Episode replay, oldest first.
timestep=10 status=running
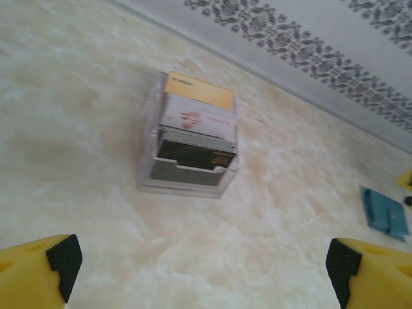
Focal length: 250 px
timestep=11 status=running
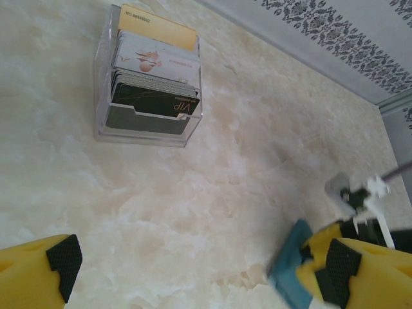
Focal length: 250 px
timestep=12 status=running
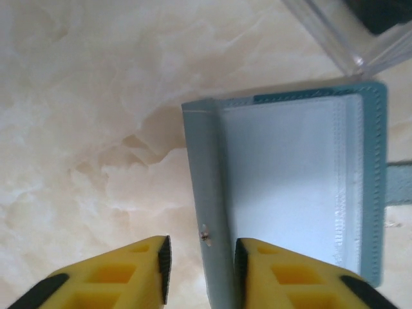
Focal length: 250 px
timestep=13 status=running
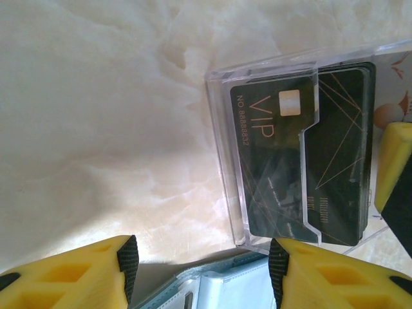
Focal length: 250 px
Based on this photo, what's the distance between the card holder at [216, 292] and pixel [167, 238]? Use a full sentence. The 3D distance between the card holder at [216, 292] and pixel [167, 238] comes to 0.047 m.
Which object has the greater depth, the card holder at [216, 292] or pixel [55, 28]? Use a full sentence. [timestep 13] Given the card holder at [216, 292] and pixel [55, 28], the farther one from the lens is the card holder at [216, 292].
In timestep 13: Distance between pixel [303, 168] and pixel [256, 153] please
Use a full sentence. The distance of pixel [303, 168] from pixel [256, 153] is about 0.023 m.
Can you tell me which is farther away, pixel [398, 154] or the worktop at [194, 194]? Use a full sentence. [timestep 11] Of pixel [398, 154] and the worktop at [194, 194], the one sitting further away is pixel [398, 154].
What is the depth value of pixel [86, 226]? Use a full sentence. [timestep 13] Along the camera's viewing axis, pixel [86, 226] is 0.103 m out.
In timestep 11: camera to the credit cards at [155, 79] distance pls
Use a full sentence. The distance between the lens and the credit cards at [155, 79] is 0.249 m.
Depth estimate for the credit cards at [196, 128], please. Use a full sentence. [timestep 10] Measured from the camera, the credit cards at [196, 128] are 0.283 m away.
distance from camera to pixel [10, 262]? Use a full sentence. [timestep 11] The image puts pixel [10, 262] at a depth of 0.070 m.
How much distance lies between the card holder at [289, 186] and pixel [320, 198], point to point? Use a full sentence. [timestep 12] The straight-line distance between the card holder at [289, 186] and pixel [320, 198] is 0.017 m.
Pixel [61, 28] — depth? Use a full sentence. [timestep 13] Pixel [61, 28] appears at a camera distance of 0.085 m.
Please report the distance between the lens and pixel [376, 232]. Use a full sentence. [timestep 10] As far as I can tell, pixel [376, 232] is 0.459 m from the camera.
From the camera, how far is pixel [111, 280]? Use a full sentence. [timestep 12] The depth of pixel [111, 280] is 0.072 m.
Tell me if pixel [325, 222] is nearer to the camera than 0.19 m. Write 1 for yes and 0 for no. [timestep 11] 0
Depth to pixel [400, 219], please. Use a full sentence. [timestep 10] The camera is separated from pixel [400, 219] by 0.489 m.
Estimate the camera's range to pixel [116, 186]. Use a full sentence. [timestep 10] As far as I can tell, pixel [116, 186] is 0.263 m from the camera.
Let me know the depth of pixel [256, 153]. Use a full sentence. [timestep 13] The z-distance from the camera to pixel [256, 153] is 0.126 m.
